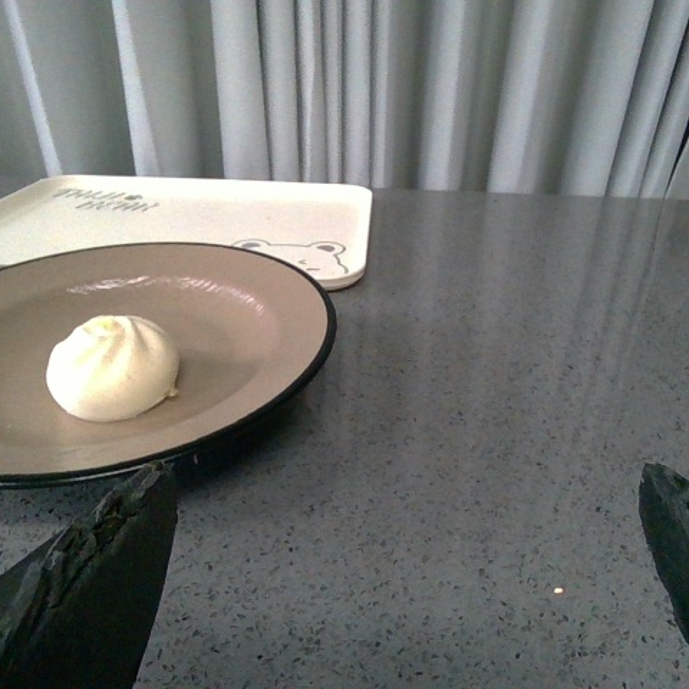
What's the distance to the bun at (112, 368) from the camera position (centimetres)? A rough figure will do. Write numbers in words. Twenty-five centimetres
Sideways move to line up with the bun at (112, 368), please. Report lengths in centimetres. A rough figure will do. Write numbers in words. Left eleven centimetres
